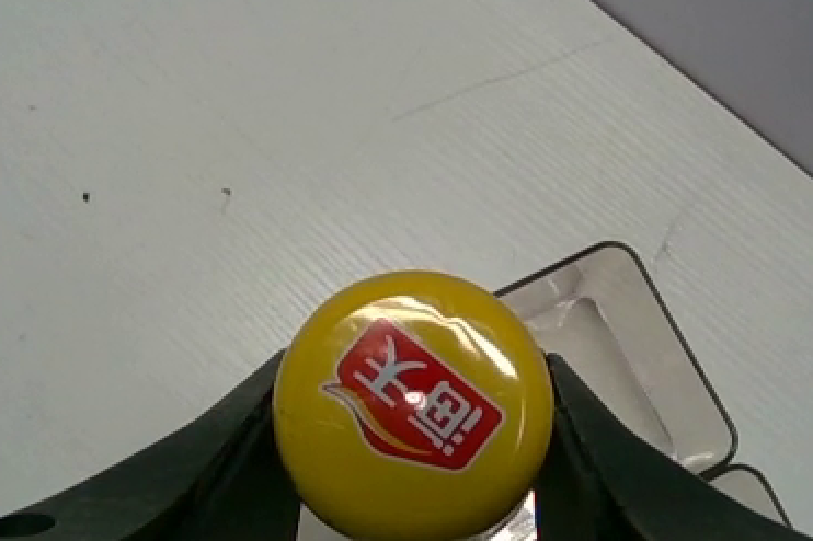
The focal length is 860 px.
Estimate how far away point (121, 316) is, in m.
0.33
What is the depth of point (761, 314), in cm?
33.6
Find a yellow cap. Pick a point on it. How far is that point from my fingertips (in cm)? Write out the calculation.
Where the fingertips would meet: at (422, 373), depth: about 14.9 cm
Yellow cap: at (410, 390), depth: about 10.7 cm
Ahead = object depth - fingertip depth = 10.7 - 14.9 = -4.2 cm
Right of the fingertips: about 0.0 cm
Down from the fingertips: about -0.3 cm
Total distance = sqrt(ahead^2 + right^2 + down^2) = sqrt((-4.2)^2 + 0.0^2 + (-0.3)^2) = 4.2 cm
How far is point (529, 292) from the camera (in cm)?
33.2
